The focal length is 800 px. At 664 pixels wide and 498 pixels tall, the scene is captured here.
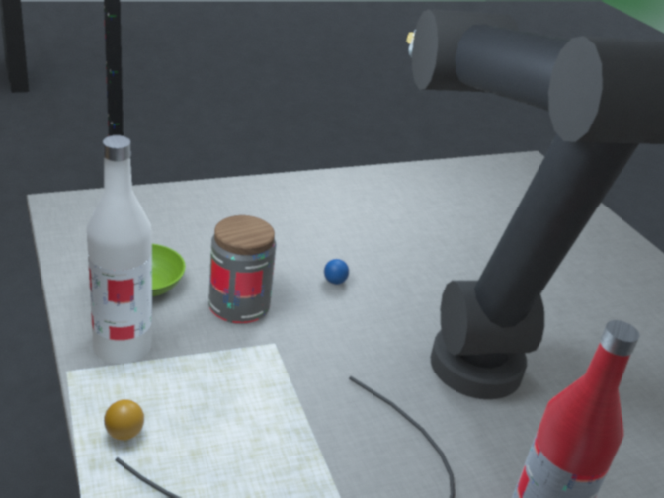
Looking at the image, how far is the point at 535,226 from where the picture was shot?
87.8cm

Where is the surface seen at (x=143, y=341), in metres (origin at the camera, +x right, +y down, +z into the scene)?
(-0.244, 0.120, 1.036)

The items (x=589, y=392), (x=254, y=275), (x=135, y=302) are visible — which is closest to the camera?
(x=589, y=392)

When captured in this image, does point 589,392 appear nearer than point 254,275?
Yes

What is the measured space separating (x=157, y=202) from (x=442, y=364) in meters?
0.590

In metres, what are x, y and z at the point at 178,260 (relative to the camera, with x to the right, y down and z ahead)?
(-0.229, 0.017, 1.191)

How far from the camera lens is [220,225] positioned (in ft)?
3.580

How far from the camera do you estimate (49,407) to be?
2.193 metres

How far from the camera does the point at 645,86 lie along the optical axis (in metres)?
0.714

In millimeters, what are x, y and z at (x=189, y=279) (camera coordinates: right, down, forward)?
(-215, 45, 1203)

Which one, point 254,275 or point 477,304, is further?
point 254,275

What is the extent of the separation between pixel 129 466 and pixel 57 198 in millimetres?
607

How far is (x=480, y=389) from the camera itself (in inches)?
41.35

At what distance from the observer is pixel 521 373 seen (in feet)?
3.504

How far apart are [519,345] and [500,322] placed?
0.172ft

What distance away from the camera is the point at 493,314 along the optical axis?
1001 millimetres

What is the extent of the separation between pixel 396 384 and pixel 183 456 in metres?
0.302

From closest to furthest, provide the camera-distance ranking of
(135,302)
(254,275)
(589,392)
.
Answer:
(589,392)
(135,302)
(254,275)

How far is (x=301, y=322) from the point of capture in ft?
3.776

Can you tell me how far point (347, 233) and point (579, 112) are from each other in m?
0.662

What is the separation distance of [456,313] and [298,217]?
1.426 ft

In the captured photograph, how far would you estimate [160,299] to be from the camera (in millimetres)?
1154
